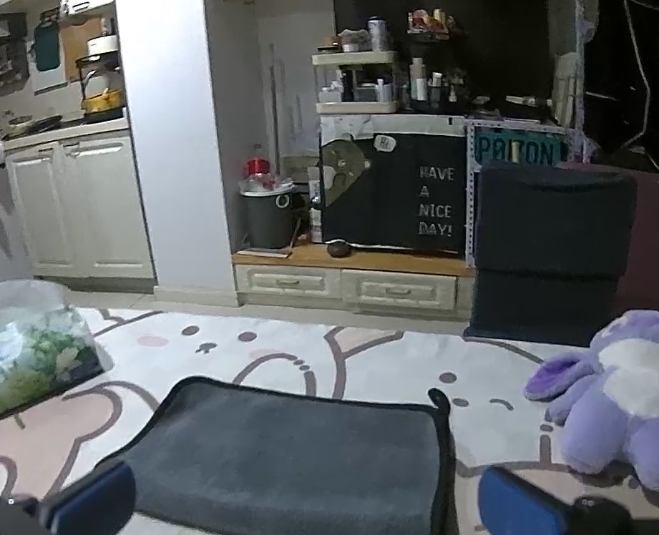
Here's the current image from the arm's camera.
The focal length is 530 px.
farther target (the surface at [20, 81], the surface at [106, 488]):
The surface at [20, 81].
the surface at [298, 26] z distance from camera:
237 cm.
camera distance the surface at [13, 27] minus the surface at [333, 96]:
50 cm.
